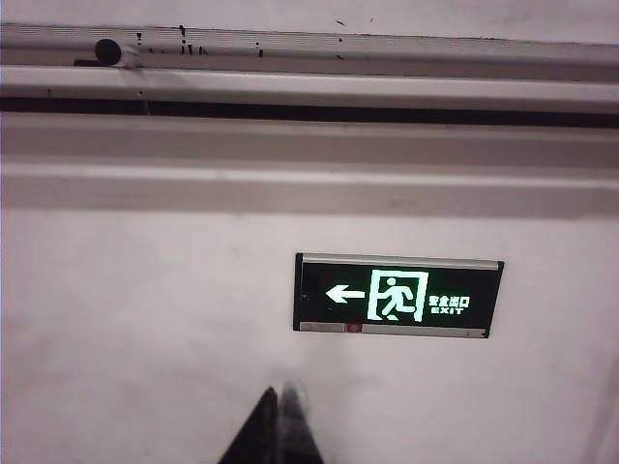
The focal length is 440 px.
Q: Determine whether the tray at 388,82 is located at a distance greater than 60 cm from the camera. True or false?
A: false
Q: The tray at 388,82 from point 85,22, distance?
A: 25.9 cm
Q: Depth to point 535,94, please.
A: 33.7 cm
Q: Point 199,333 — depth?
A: 45.6 cm
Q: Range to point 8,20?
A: 37.0 cm
